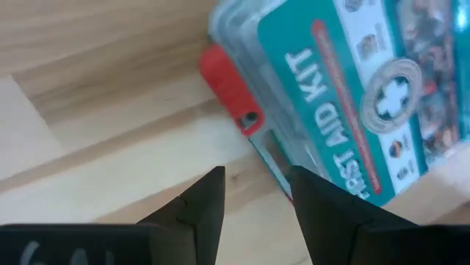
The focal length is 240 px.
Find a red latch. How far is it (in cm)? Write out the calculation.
Location: (231, 87)
Opposite edges: (218, 98), (244, 81)
Size in pixels = √((244 - 218)² + (98 - 81)²) = 31 px
Actual size ≈ 1.4 cm
Depth = focal length · actual size / size in pixels = 240 · 1.4 / 31 = 10.8 cm
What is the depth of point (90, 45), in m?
0.113
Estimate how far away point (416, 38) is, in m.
0.106
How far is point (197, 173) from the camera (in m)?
0.156
